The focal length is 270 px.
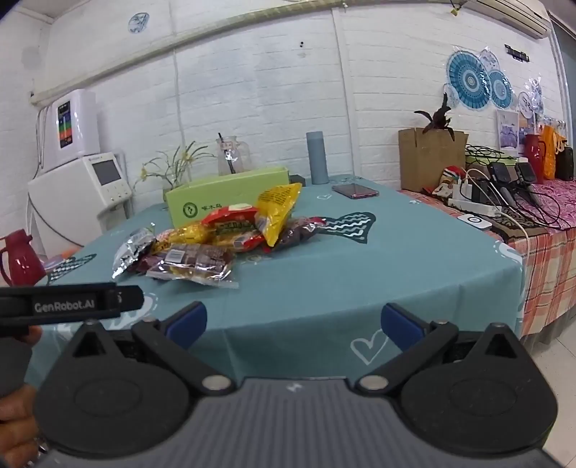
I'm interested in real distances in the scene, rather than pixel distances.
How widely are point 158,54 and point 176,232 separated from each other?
959 millimetres

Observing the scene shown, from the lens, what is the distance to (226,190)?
561 mm

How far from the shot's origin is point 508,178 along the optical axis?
714 mm

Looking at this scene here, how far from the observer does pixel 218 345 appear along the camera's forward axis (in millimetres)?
238

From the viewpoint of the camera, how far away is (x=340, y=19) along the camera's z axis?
84.2cm

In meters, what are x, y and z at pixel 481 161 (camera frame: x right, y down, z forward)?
(0.755, -0.321, 0.878)

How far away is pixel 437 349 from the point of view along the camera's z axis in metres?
0.068

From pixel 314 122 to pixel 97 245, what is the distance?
2.893 ft

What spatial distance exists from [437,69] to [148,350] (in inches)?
54.75

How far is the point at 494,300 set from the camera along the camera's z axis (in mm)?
257

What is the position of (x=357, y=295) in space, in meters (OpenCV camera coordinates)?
(0.062, 0.056, 0.264)

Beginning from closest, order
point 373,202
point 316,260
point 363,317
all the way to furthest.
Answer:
point 363,317
point 316,260
point 373,202

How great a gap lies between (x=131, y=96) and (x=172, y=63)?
0.224 metres

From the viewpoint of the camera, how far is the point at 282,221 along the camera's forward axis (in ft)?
1.197

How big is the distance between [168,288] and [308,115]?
89.8 centimetres

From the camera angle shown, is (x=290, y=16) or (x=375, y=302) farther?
(x=290, y=16)

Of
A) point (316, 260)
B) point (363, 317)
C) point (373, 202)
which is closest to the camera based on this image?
point (363, 317)

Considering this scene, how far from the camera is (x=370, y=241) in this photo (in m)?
0.387

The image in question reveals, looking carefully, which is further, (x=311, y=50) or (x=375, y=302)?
(x=311, y=50)

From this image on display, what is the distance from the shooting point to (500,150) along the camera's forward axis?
1085 millimetres

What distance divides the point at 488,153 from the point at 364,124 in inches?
23.26

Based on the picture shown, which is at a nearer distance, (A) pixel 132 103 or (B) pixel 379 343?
(B) pixel 379 343

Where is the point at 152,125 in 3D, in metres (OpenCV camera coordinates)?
(-0.605, -0.477, 0.931)
